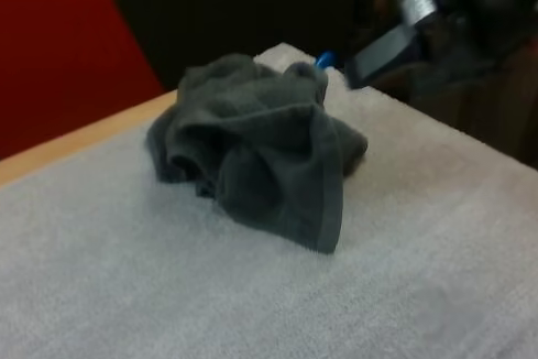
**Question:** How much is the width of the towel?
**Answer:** I'd estimate 6.5 inches.

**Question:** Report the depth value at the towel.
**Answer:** The towel sits about 21.8 inches away.

